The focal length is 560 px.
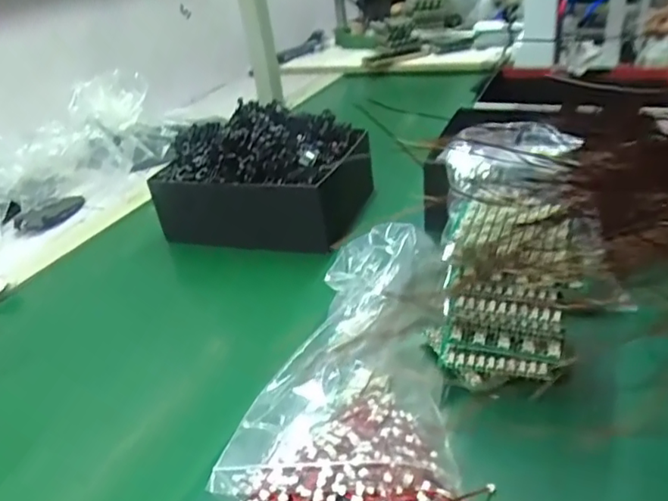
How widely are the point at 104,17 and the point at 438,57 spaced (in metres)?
0.851

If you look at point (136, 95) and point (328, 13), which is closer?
point (136, 95)

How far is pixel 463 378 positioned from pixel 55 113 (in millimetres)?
1392

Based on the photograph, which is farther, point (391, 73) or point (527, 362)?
point (391, 73)

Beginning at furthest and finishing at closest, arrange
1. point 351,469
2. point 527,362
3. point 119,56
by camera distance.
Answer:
point 119,56 → point 527,362 → point 351,469

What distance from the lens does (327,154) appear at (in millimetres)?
689

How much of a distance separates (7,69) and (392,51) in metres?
1.001

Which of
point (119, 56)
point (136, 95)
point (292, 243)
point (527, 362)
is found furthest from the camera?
point (119, 56)

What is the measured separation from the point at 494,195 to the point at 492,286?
0.526 ft

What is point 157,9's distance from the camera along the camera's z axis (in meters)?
1.473

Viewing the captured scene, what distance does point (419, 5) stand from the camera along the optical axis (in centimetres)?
136.4

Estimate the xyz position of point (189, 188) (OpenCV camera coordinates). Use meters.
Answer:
(-0.174, -0.076, 0.675)

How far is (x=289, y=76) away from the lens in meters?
1.786

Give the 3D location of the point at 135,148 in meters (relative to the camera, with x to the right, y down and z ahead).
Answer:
(-0.364, -0.187, 1.023)

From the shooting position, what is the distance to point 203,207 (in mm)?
687

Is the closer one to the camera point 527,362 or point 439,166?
point 527,362

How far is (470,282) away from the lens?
0.413 m

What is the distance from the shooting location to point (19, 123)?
4.786 ft

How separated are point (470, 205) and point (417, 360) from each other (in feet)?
0.562

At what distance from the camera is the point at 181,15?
4.773 feet

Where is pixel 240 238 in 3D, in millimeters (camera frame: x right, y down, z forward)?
(-117, -16, 696)

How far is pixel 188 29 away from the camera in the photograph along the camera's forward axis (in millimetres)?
1494
